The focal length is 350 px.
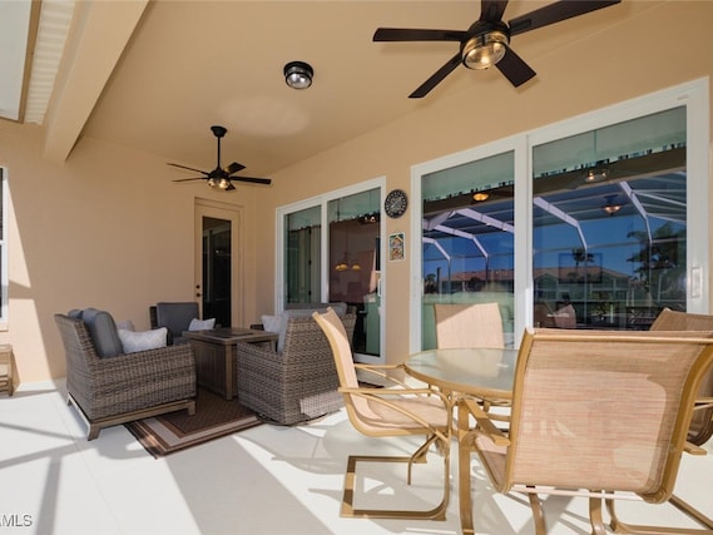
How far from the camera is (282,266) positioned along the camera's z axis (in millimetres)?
6073

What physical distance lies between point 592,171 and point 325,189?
10.9 feet

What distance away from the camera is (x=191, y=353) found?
303 centimetres

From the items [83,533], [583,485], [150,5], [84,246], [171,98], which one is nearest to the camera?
[583,485]

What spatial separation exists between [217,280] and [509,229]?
4.77 metres

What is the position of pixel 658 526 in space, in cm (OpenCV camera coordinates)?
(141, 121, 170)

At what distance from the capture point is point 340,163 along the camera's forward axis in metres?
5.01

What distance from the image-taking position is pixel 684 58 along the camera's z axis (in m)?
2.53

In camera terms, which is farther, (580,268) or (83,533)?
(580,268)

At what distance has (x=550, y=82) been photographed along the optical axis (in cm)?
313

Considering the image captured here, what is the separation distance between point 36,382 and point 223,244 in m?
3.13

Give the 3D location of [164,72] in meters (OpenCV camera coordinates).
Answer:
(-1.76, -1.79, 3.20)

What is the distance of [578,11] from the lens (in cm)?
191

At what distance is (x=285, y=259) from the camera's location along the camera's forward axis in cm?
609

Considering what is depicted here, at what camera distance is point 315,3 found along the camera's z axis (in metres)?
2.48

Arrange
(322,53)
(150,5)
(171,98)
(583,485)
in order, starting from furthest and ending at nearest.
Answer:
(171,98) → (322,53) → (150,5) → (583,485)

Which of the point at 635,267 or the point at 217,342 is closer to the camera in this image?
the point at 635,267

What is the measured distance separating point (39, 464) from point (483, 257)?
3.84 m

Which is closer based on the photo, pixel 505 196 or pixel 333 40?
pixel 333 40

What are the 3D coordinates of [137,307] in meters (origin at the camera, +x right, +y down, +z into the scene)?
(-3.12, 0.57, 4.94)

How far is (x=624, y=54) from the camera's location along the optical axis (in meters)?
2.77

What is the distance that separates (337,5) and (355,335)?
3642 mm

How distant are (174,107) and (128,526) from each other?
382cm
